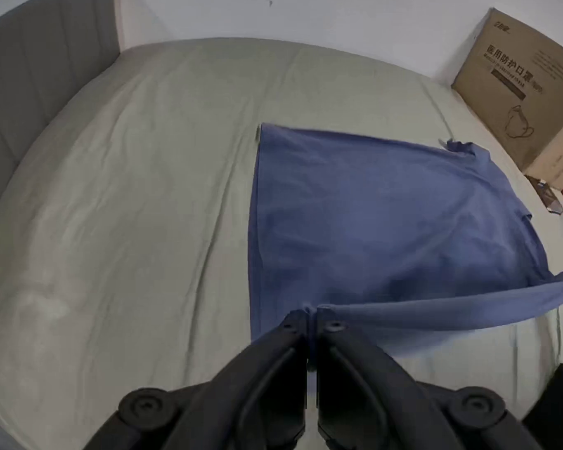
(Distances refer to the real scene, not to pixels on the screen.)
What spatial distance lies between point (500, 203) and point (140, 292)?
67.9cm

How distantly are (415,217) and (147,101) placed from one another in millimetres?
575

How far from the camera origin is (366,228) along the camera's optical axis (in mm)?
305

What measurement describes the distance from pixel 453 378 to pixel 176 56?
97.2 cm

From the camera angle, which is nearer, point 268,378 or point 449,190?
point 268,378

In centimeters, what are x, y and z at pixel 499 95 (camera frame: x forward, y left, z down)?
(54.9, -84.3, -51.3)

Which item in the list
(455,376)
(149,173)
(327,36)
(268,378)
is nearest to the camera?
(268,378)

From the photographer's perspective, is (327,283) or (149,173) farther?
(149,173)

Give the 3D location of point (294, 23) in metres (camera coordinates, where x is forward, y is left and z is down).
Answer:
(0.657, -0.025, -0.742)

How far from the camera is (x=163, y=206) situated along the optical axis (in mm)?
291

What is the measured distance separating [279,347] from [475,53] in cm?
129.6

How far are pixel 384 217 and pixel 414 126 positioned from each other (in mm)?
328

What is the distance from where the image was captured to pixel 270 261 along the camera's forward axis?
0.268 metres

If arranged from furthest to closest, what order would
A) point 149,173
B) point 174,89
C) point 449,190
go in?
point 174,89
point 449,190
point 149,173

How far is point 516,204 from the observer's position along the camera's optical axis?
0.392 m

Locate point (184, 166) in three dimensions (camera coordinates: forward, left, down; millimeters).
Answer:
(329, 147, -85)

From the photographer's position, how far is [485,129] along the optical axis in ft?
1.996

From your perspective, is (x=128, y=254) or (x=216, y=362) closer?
(x=216, y=362)

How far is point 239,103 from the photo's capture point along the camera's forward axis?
1.414 feet

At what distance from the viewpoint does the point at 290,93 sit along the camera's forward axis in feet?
1.554

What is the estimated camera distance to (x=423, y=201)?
0.345 m

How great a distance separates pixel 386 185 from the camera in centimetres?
35.4

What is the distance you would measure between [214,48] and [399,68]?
73.2cm
